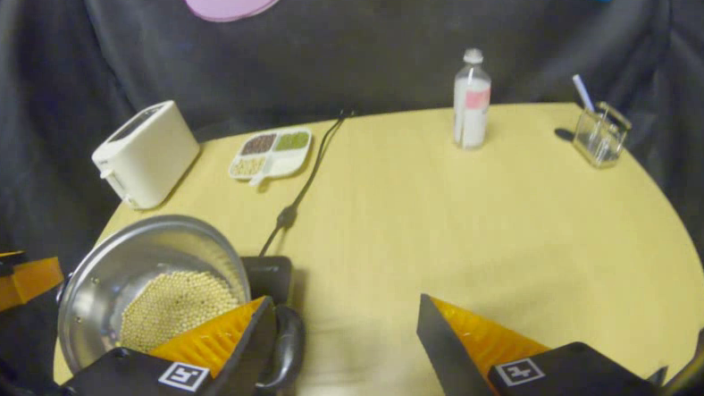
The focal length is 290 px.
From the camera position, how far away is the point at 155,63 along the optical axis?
1.620ft

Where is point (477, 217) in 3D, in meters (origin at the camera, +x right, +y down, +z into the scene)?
(0.152, 0.028, 0.322)

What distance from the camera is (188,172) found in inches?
19.34

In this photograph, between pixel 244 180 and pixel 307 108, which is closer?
pixel 244 180

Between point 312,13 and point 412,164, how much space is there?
1.219 ft

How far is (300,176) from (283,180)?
2.7 cm

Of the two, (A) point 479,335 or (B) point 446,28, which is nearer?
(A) point 479,335

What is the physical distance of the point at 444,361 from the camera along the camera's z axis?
0.313 ft

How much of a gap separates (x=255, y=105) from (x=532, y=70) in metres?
0.637

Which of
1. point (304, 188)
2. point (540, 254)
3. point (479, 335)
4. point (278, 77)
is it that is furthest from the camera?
point (278, 77)

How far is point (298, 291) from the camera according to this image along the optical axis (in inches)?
11.08

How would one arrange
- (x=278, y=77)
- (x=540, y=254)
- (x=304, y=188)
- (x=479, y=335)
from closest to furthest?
1. (x=479, y=335)
2. (x=540, y=254)
3. (x=304, y=188)
4. (x=278, y=77)

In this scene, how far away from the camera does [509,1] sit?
357mm

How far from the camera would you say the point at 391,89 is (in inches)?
22.23

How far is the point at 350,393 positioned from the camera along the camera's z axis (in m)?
0.191

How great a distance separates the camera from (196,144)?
0.529 m

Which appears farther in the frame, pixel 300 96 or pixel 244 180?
pixel 300 96

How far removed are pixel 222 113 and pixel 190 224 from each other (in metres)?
0.482

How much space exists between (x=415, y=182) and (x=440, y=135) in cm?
14.4

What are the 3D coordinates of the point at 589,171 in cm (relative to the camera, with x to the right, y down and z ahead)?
(38.5, -4.4, 34.5)

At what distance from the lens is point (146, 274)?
0.279 metres

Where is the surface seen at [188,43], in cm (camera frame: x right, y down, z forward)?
(-35.9, -38.1, 46.5)

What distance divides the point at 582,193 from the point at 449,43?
1.297 feet
